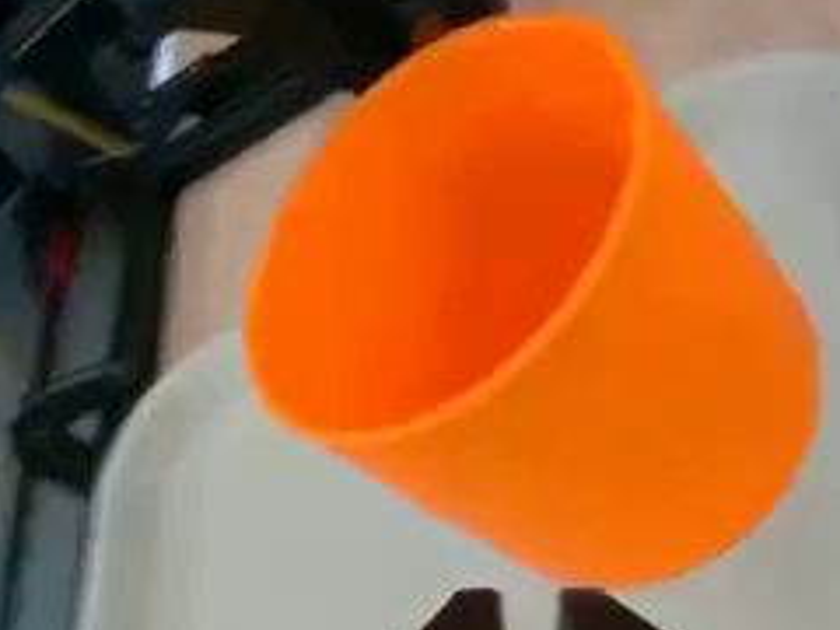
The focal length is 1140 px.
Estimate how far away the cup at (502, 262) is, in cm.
22.0
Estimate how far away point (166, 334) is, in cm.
54.6
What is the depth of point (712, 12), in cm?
43.5
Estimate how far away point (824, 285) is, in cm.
34.7
